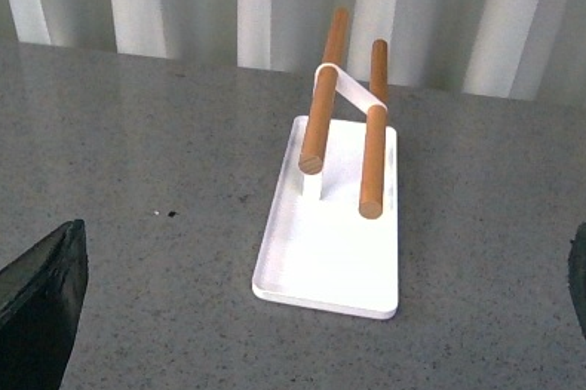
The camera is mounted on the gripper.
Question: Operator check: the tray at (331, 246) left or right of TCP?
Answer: right

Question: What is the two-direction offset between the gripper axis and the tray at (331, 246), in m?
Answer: right 0.042 m; down 0.254 m

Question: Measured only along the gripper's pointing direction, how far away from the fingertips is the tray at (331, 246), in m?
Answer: 0.282 m

